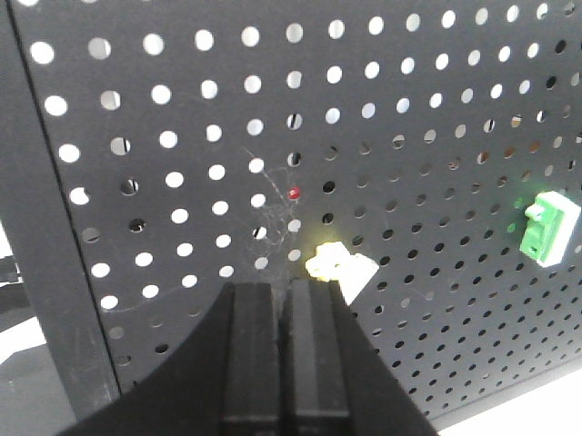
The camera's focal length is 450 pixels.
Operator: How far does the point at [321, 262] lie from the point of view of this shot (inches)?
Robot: 7.8 inches from the camera.
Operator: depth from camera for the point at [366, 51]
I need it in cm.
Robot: It's about 16.6 centimeters away.
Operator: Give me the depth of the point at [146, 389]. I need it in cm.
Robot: The depth is 7.0 centimeters.
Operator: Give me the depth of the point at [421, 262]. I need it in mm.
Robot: About 228 millimeters.
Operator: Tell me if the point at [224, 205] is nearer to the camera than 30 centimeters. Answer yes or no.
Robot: yes
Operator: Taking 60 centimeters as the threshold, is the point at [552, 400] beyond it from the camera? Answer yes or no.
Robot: no
